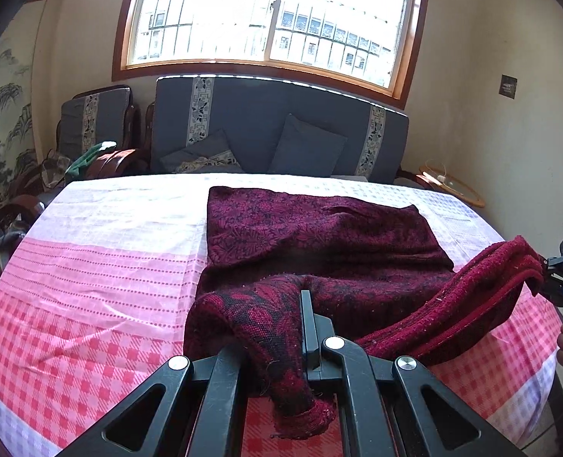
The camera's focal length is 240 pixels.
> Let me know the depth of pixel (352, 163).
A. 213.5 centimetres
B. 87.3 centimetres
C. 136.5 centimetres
C.
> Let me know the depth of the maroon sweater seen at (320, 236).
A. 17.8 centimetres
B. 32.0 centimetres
B.
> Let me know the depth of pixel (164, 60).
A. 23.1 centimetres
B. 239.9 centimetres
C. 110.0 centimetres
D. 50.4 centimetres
C.
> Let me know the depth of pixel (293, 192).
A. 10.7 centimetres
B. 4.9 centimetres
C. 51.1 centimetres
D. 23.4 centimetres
C.
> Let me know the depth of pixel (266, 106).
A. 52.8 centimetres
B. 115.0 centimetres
B.
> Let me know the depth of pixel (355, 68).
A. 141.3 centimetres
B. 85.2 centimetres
A.
